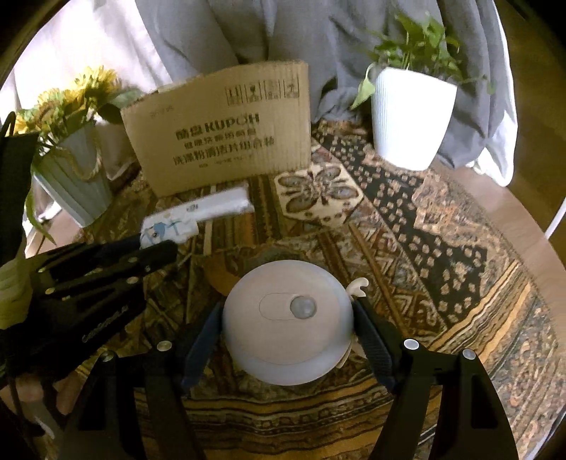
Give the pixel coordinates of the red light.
I can't see the red light here.
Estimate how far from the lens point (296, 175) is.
Maybe 28.6 cm.
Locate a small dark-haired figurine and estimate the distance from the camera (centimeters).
I'd need a view that shows the small dark-haired figurine, and this one doesn't.
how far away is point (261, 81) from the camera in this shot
Roughly 18.9 cm from the viewpoint.
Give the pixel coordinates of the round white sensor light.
(288, 318)
